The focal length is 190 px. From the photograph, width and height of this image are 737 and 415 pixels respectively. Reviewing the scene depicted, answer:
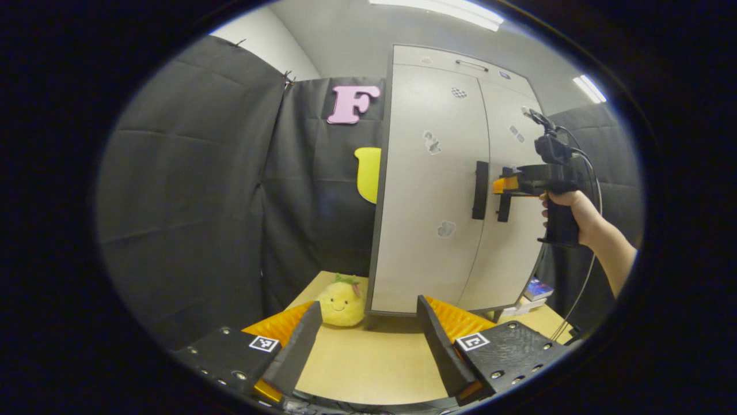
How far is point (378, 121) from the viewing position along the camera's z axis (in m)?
0.97

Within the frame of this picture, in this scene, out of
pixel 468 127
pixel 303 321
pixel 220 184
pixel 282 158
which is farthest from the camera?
pixel 282 158

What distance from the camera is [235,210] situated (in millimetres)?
722

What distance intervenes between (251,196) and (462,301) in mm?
1069

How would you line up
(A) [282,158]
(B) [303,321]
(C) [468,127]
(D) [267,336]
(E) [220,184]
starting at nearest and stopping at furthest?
1. (D) [267,336]
2. (B) [303,321]
3. (C) [468,127]
4. (E) [220,184]
5. (A) [282,158]

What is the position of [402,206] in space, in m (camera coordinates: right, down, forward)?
(0.084, -0.009, 0.435)

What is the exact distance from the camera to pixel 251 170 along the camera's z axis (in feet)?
2.68

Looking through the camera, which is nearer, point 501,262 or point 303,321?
point 303,321

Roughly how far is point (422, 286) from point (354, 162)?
77.3 centimetres

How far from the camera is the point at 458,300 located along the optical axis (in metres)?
0.45

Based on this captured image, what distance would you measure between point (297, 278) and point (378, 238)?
0.80m

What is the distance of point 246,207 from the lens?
79.2 centimetres

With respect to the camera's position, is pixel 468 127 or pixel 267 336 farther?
pixel 468 127

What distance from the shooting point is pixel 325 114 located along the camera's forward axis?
0.98 meters

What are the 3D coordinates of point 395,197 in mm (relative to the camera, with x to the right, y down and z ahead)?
(65, -32, 434)

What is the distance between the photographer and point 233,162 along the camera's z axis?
68.4 cm

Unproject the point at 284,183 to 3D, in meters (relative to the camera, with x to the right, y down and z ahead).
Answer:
(-0.461, -0.165, 0.930)

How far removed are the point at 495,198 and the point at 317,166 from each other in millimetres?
870

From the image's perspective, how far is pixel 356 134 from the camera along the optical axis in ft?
3.19

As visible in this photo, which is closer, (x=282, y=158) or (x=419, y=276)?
(x=419, y=276)

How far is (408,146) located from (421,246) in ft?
0.93

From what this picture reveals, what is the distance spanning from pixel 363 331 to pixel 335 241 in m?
0.58

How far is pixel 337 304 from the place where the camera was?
518 mm
